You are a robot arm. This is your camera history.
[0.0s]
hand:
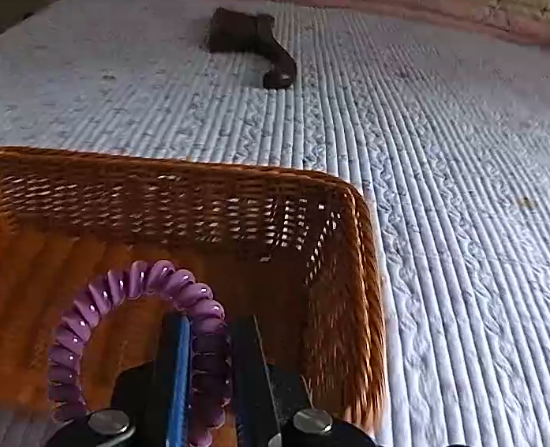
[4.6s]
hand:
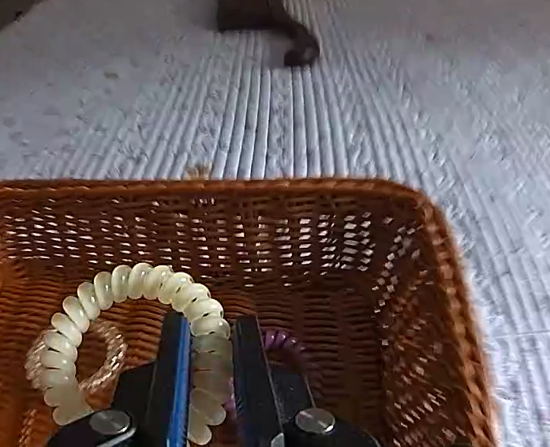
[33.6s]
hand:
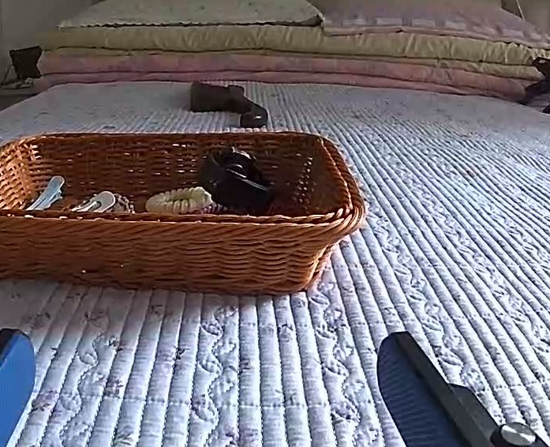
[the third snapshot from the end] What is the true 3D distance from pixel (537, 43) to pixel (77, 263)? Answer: approximately 1.115 meters
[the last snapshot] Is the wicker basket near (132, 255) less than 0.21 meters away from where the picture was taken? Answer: no
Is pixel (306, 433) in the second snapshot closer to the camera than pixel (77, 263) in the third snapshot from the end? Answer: yes
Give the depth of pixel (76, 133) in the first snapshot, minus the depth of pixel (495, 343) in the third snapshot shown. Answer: 0.201 meters
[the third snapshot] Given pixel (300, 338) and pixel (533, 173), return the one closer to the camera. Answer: pixel (300, 338)
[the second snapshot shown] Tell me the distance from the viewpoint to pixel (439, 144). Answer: approximately 0.410 meters
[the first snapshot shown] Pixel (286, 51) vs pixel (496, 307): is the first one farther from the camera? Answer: yes
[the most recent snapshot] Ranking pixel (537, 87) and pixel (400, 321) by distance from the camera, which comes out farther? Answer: pixel (537, 87)
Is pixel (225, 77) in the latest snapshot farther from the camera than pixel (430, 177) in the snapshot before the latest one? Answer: yes
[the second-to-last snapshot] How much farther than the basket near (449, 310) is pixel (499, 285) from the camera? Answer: approximately 0.092 meters
